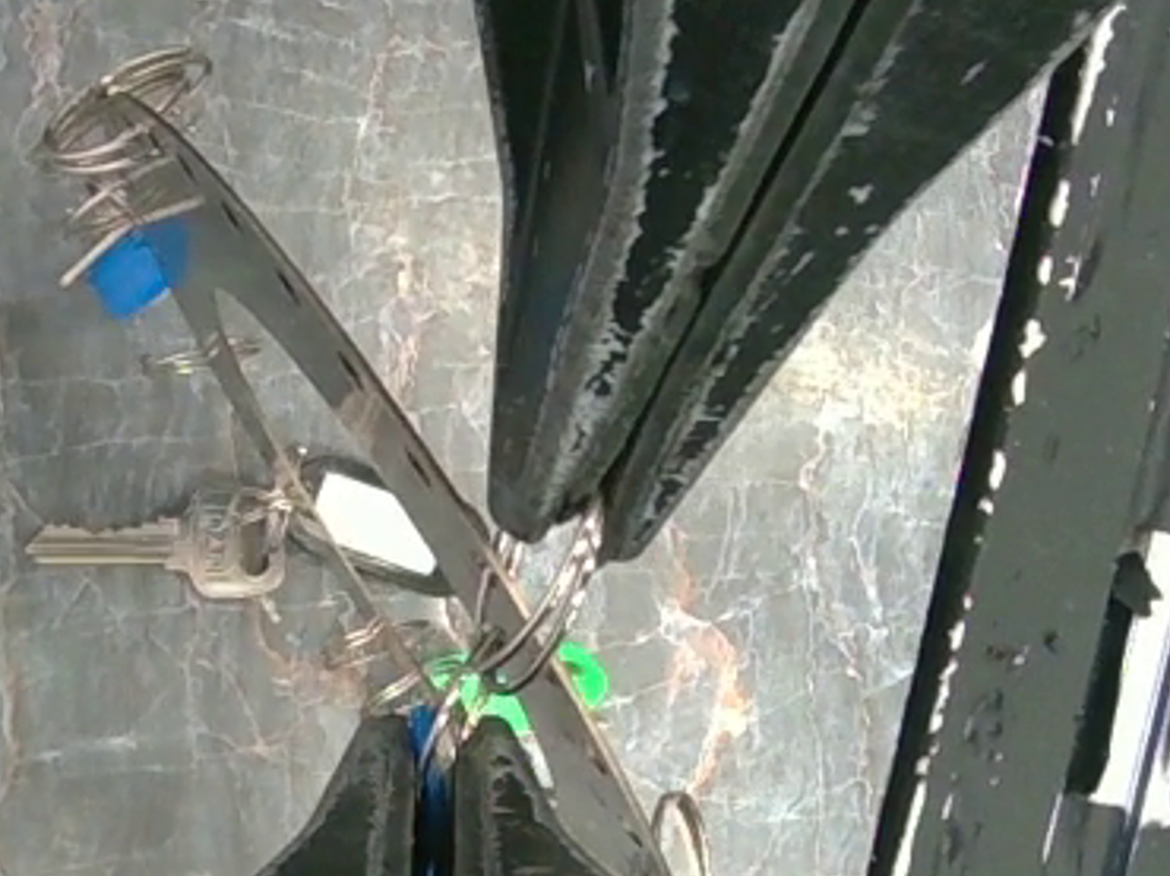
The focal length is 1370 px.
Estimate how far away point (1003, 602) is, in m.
0.33
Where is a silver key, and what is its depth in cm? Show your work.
Position in the image: (213, 542)
Endpoints: (30, 543), (279, 543)
Apparent size = 279 − 30 = 249 px
True size ≈ 5.2 cm
Distance from the camera = focal length × true size ÷ apparent size = 1370 × 5.2 ÷ 249 = 28.6 cm
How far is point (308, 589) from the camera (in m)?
0.30
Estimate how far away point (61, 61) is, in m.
0.28
